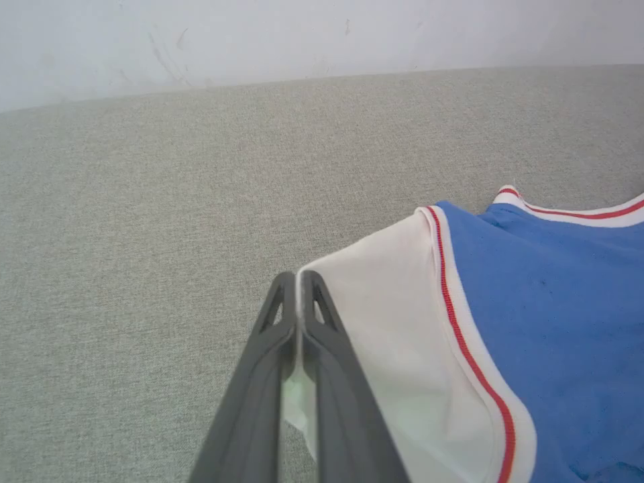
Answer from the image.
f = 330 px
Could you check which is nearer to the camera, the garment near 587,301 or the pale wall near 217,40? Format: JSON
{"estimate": "garment"}
